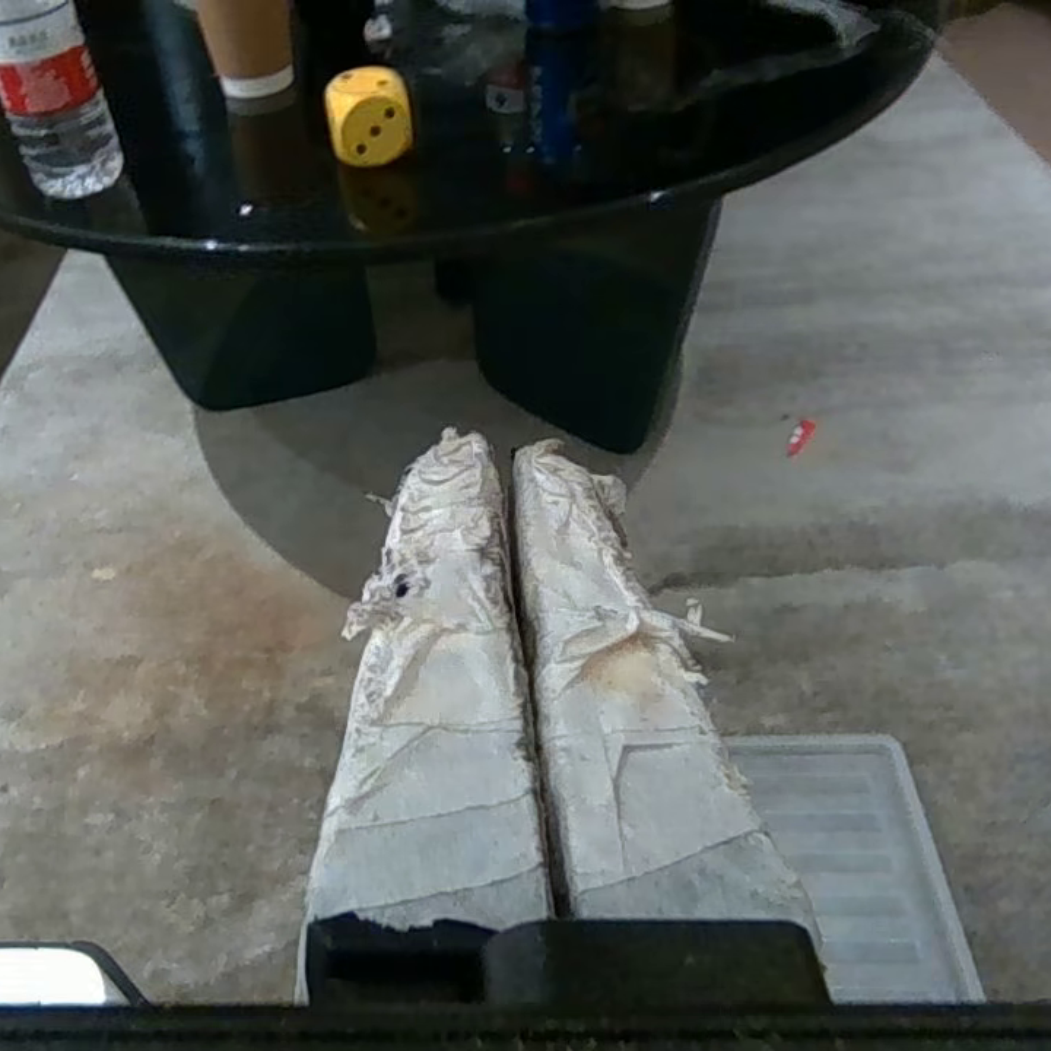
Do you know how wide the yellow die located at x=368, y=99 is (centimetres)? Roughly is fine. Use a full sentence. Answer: To fit around the yellow die located at x=368, y=99, the fingers should spread 5 centimetres.
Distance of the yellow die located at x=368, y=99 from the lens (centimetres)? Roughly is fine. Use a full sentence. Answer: The yellow die located at x=368, y=99 is at a depth of 61 centimetres.
